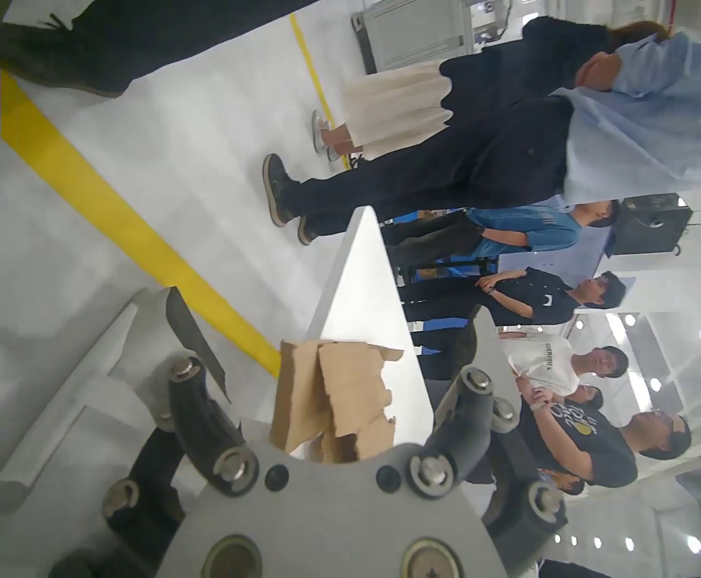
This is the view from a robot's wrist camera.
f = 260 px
Depth of point [395, 213] from the viewer? Use mm. A rough figure will do. Reply in plain English.
Answer:
Point [395, 213] sits 1069 mm from the camera.
How much extra depth does point [188, 188] have over point [460, 415]? Use mm. A rough figure will do. Reply in plain English.
Answer:
The front-to-back separation from point [460, 415] back to point [188, 188] is 695 mm.
Nearer to camera: point [363, 20], or point [226, 173]? Reply in plain English.
Answer:
Between point [363, 20] and point [226, 173], the lens is nearest to point [226, 173].
What is the distance between the camera and point [338, 23]? Use mm. A rough figure will do. Reply in plain English.
Answer:
The estimated depth of point [338, 23] from the camera is 1830 mm.
How far away does point [287, 254] sit from the point where this was shot? Use mm. A rough figure will do. Reply in plain English.
Answer:
Point [287, 254] appears at a camera distance of 1216 mm.
How far does point [188, 188] sit from point [338, 23]? Use mm. A rough figure will do. Reply in plain English.
Answer:
Between point [338, 23] and point [188, 188], the distance is 2056 mm.
